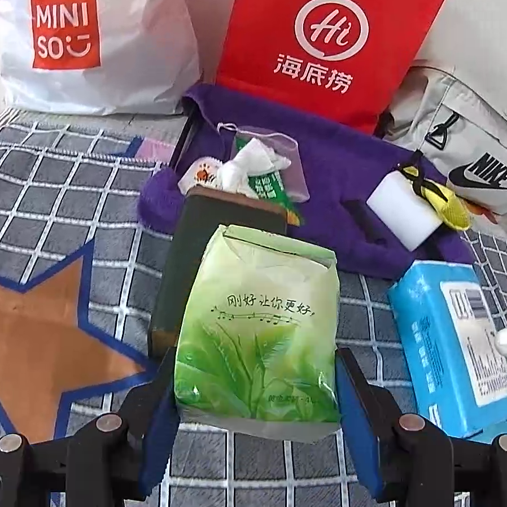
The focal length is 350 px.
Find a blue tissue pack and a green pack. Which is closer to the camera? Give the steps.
Blue tissue pack: pixel (457, 368), depth ≈ 23.2 cm
Green pack: pixel (253, 368), depth ≈ 10.3 cm
Depths: 10.3 < 23.2
Answer: green pack
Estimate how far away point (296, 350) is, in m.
0.111
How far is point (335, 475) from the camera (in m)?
0.218
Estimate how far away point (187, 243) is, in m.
0.221
